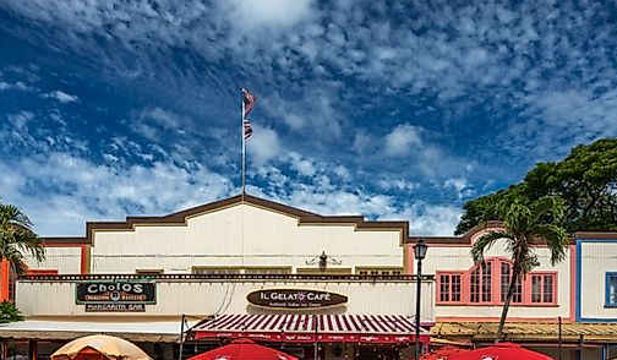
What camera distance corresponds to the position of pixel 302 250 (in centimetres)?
2484

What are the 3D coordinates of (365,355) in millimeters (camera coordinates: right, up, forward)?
(1674, -5178, 22558)

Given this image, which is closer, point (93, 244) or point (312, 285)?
point (312, 285)

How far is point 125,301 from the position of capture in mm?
20422

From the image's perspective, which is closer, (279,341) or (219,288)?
(279,341)

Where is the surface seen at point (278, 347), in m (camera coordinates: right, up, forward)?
(-0.84, -4.68, 21.37)

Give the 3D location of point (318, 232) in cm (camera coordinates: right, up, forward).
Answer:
(33, -169, 2497)

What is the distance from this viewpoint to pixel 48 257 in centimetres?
2507

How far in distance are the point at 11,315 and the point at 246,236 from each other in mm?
7924

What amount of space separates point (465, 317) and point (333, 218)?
527 centimetres

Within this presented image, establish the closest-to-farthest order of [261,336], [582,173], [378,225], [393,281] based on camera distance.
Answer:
[261,336]
[393,281]
[378,225]
[582,173]

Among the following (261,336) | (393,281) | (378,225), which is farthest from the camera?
(378,225)

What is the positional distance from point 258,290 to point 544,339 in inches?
336

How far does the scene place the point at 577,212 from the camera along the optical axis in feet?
114

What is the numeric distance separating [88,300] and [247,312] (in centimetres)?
433

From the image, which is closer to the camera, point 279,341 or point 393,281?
point 279,341

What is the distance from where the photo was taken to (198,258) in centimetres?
2480

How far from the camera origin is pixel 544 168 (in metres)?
34.9

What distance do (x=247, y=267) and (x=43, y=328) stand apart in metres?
8.06

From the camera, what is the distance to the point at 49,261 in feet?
82.4

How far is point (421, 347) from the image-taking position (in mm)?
18199

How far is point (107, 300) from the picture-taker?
20467 millimetres

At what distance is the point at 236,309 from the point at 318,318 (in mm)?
2491
